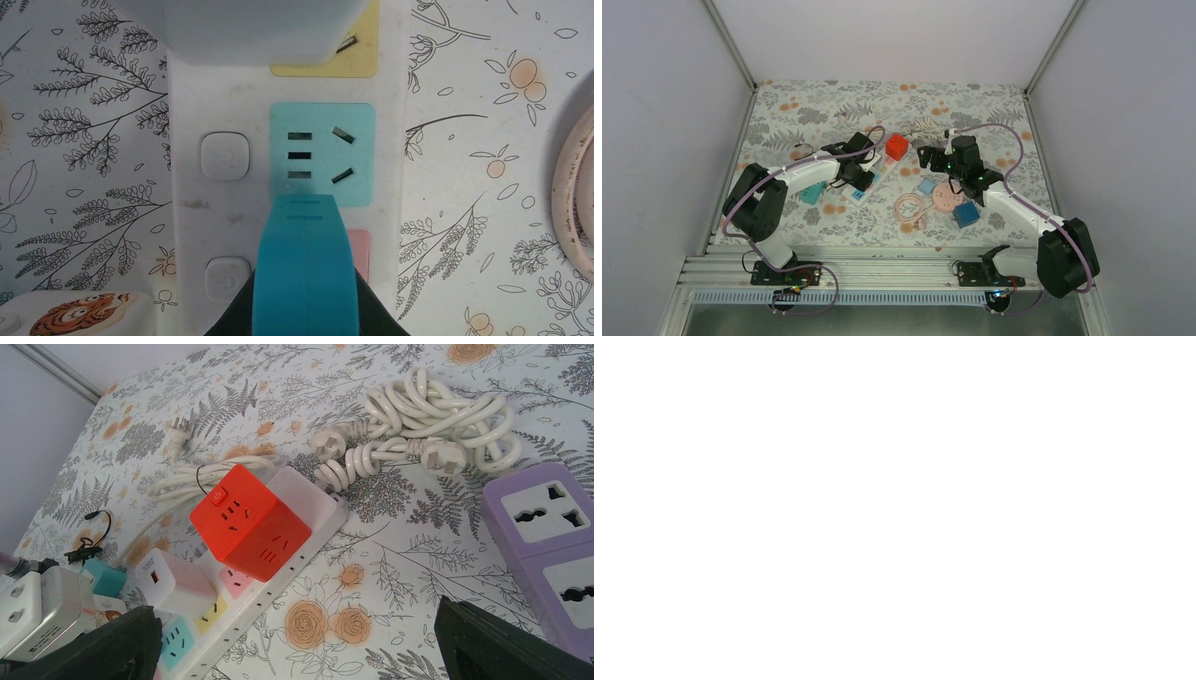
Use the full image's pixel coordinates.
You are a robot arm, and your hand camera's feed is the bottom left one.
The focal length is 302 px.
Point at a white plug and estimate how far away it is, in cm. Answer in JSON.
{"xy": [171, 582], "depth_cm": 22.5}
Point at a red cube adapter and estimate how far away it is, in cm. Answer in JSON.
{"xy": [249, 522], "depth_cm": 20.4}
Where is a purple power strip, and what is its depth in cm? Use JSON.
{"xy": [554, 533], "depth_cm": 17.5}
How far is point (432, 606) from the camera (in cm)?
21.5
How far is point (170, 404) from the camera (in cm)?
51.9
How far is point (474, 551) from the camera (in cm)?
21.7
